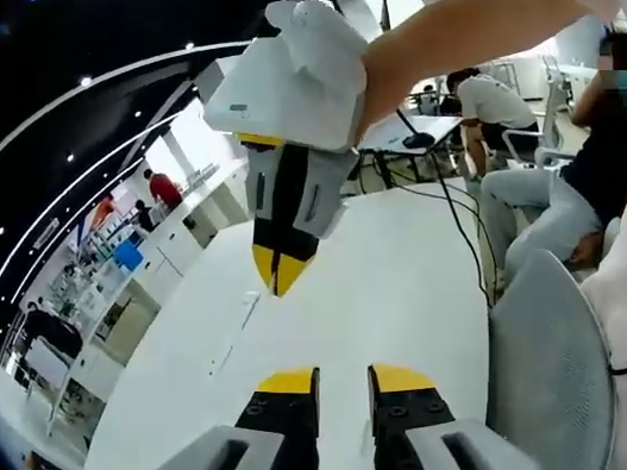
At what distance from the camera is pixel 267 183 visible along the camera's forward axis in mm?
173

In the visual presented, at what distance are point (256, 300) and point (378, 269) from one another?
35.4cm

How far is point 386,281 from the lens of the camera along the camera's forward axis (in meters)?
0.524

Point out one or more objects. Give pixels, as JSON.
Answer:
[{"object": "grey mesh chair", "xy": [547, 368]}]

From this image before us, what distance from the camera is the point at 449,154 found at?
89.70 inches

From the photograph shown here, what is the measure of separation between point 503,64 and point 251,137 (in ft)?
15.906

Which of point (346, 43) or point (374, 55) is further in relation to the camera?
point (374, 55)

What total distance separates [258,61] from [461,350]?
43.4cm

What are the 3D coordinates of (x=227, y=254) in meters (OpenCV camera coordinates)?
(-0.367, 0.077, 1.032)

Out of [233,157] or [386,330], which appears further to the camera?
[233,157]

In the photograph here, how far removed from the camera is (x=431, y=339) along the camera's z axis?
1.202 ft

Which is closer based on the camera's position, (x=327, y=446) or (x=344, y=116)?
(x=344, y=116)

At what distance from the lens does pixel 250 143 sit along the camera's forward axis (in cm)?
11.8

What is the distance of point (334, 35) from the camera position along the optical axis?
0.081 m

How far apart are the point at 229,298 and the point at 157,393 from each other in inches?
16.01

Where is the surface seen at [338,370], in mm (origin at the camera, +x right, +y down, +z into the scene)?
(40, 242, 404)

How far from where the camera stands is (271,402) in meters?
0.073

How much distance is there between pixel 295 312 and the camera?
1.890 ft
